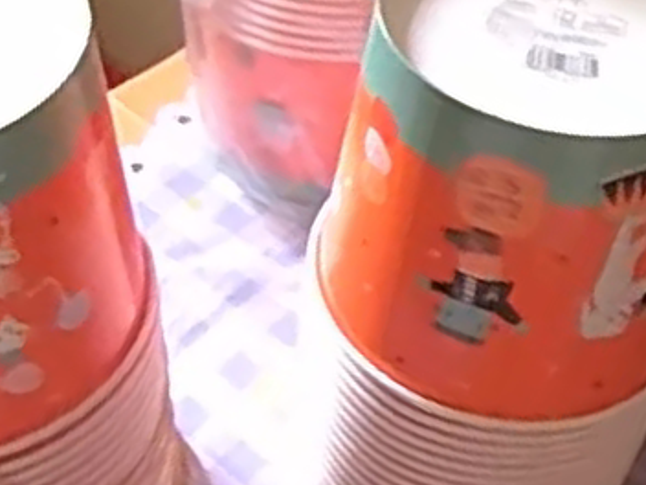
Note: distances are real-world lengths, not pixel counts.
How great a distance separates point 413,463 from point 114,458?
0.415 feet

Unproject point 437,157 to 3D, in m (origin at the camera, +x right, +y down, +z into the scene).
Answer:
(0.039, -0.029, 0.406)

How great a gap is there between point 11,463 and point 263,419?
0.681 feet

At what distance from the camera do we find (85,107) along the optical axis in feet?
1.335

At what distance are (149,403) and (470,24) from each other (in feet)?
0.700

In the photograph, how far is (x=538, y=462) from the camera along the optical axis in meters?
0.523

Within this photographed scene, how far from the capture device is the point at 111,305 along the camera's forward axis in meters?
0.458

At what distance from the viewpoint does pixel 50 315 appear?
42.4 cm

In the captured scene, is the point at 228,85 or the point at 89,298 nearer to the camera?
the point at 89,298

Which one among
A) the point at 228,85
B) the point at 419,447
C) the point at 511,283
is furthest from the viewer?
the point at 228,85

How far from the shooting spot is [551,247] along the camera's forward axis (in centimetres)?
40.7

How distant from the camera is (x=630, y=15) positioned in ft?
1.467

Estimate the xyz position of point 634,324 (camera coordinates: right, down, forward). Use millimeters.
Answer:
(116, 30, 445)

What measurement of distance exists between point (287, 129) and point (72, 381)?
0.298 metres

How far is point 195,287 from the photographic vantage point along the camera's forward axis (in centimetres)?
71.3

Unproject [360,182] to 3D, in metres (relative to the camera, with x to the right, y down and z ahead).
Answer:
(0.014, -0.022, 0.454)

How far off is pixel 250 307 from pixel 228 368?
0.195 ft

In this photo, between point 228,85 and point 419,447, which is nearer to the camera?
point 419,447

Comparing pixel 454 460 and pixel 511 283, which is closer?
pixel 511 283

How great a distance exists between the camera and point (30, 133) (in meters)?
0.381

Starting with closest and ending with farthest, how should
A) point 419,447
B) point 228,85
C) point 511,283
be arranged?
point 511,283 < point 419,447 < point 228,85

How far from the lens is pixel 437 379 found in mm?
466

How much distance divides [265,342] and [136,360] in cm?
19.5
